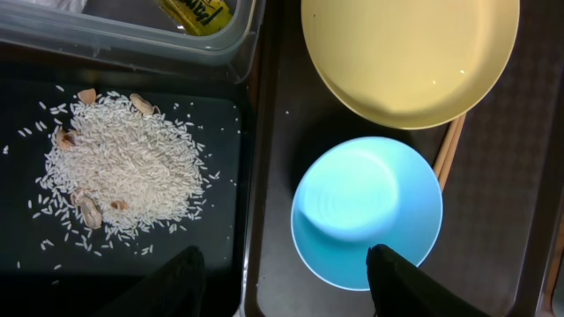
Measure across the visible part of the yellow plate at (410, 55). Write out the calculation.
Real span ≈ 16.4 cm
Edge pixels: (314, 64), (506, 64)
Span in pixels = 506 - 314 = 192 px
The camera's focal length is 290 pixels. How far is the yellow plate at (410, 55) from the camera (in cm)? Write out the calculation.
Depth = focal length · real span / span in pixels = 290 · 16.4 / 192 = 24.8 cm
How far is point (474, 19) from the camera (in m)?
0.25
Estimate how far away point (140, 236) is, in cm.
24.1
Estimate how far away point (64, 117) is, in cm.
22.2
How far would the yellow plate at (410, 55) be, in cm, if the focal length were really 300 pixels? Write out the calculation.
Depth = focal length · real span / span in pixels = 300 · 16.4 / 192 = 25.6 cm
